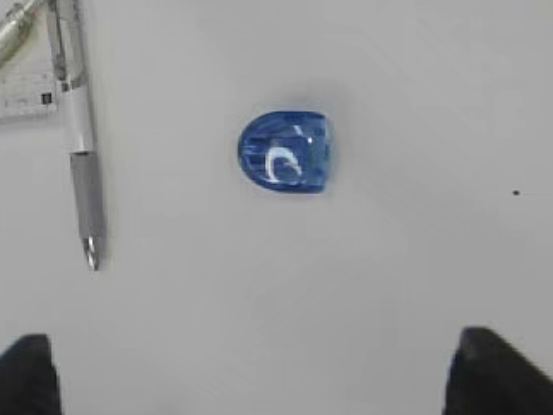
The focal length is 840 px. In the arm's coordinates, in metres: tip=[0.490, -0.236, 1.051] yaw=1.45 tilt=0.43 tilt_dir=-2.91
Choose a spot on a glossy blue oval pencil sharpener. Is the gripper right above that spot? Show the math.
Glossy blue oval pencil sharpener: at (283, 150)
Spot straight below the gripper: (328, 220)
Gap right in the picture: about -0.019 m
Gap up in the picture: about 0.032 m
Picture right, in the arm's axes = (cos(yaw), sin(yaw)) = (cos(1.45), sin(1.45)) = (0.121, 0.993)
Picture up, in the arm's axes = (-sin(yaw), cos(yaw)) = (-0.993, 0.121)
Move = gap right * picture right + gap up * picture up = -0.019 * (0.121, 0.993) + 0.032 * (-0.993, 0.121) = (-0.034, -0.015) m
Goal = tip + move = (0.490, -0.236) + (-0.034, -0.015) = (0.456, -0.251) m
Distance to move = sqrt((-0.034)^2 + (-0.015)^2) = 0.037 m
Lined up (within 0.02 m)? 0.037 >= 0.02, so no
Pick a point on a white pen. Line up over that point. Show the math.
White pen: at (64, 0)
Spot straight below the gripper: (328, 220)
Gap right in the picture: about -0.124 m
Gap up in the picture: about 0.104 m
Picture right, in the arm's axes = (cos(yaw), sin(yaw)) = (cos(1.45), sin(1.45)) = (0.121, 0.993)
Picture up, in the arm's axes = (-sin(yaw), cos(yaw)) = (-0.993, 0.121)
Move = gap right * picture right + gap up * picture up = -0.124 * (0.121, 0.993) + 0.104 * (-0.993, 0.121) = (-0.118, -0.111) m
Goal = tip + move = (0.490, -0.236) + (-0.118, -0.111) = (0.372, -0.347) m
Distance to move = sqrt((-0.118)^2 + (-0.111)^2) = 0.162 m
Lined up before moving (within 0.02 m)? 0.162 >= 0.02, so no
